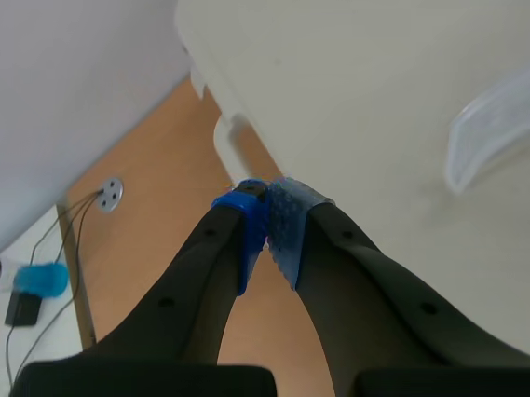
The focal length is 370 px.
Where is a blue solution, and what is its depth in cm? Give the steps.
Position in the image: (47, 280)
Opposite edges: (40, 265), (40, 296)
Span in pixels = 296 - 265 = 31 px
Actual span: about 6.0 cm
Depth = focal length * actual span / span in pixels = 370 * 6.0 / 31 = 71.6 cm
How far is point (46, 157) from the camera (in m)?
0.740
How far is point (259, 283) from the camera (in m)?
0.525
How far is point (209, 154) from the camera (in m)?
0.654
